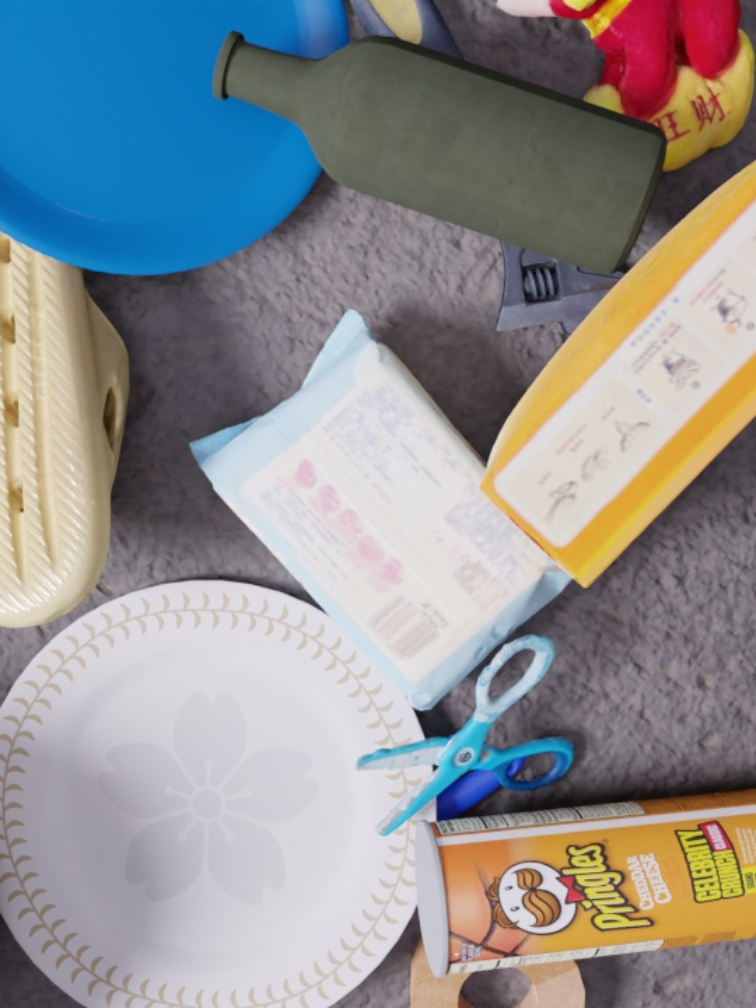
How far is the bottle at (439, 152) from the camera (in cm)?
59.6
